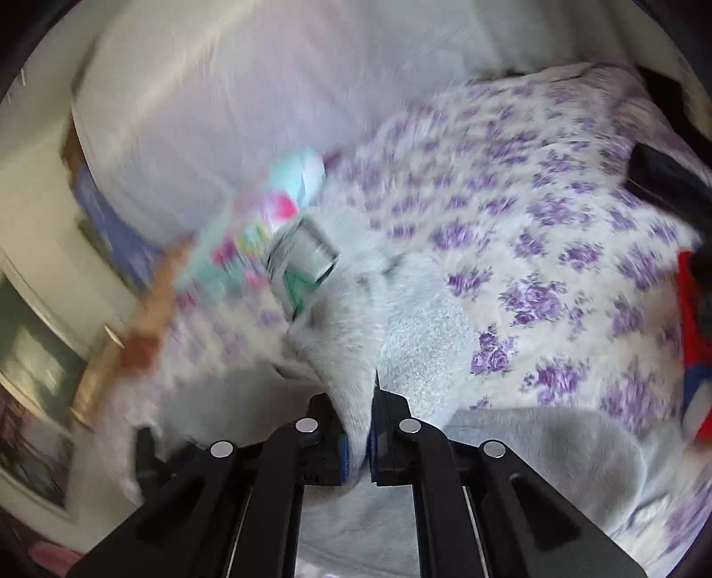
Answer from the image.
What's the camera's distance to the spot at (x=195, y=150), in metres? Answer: 0.701 metres
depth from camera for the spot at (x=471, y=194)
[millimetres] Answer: 412 millimetres
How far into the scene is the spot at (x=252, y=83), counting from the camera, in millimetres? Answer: 550 millimetres
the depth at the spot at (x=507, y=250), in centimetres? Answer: 31.0 centimetres
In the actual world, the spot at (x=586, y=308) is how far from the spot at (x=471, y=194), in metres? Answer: 0.280 metres
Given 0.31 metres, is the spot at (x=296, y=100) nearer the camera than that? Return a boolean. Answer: False
